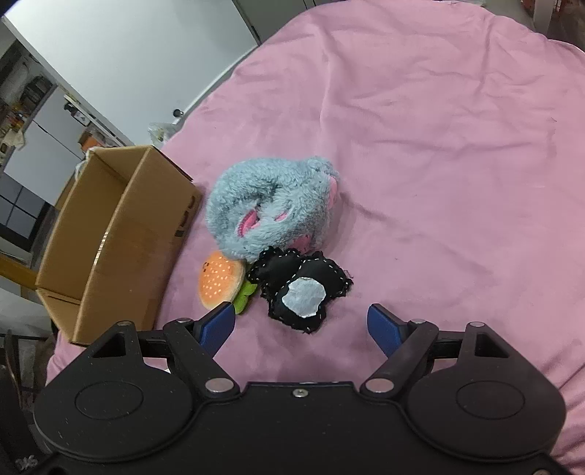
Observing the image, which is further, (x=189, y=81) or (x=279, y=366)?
(x=189, y=81)

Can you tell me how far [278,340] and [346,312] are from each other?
5.6 cm

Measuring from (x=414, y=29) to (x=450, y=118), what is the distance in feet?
0.656

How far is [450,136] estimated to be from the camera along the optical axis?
201 mm

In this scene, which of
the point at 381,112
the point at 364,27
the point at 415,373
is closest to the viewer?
the point at 415,373

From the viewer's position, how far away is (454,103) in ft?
0.695

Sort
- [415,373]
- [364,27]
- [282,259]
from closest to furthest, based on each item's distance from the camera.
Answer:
[415,373], [282,259], [364,27]

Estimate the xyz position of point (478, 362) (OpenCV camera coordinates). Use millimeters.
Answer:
(48, 33, 57)

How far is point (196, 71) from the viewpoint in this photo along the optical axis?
111.7 centimetres

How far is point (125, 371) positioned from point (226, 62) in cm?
157.6

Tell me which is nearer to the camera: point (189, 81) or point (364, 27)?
point (364, 27)

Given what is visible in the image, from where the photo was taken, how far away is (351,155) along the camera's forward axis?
0.229 metres

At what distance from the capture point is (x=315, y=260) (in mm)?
176

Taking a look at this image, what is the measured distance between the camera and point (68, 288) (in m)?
0.258

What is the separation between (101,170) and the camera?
0.930ft

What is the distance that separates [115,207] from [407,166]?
0.364 metres

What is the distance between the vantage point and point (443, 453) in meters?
0.033

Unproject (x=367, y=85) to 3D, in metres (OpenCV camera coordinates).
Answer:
(0.073, -0.172, 0.261)

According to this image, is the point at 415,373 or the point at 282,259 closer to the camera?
the point at 415,373

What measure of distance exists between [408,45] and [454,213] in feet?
0.823

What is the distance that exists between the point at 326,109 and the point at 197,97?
4.117ft

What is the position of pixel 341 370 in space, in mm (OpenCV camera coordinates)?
(27, 87, 167)

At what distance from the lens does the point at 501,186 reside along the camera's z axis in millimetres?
165
